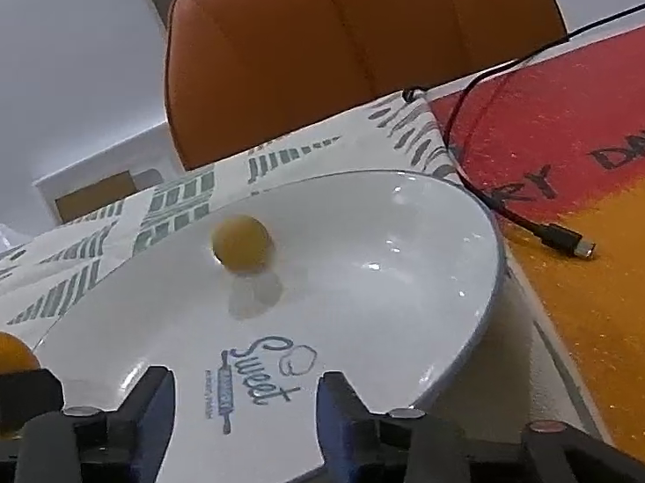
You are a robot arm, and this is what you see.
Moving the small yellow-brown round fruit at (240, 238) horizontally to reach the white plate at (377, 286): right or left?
right
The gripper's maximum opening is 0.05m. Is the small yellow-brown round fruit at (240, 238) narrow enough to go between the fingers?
yes
